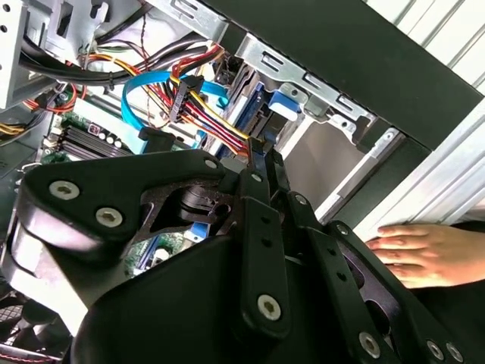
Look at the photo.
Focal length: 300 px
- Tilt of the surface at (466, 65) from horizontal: 0 degrees
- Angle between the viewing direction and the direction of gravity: 31 degrees
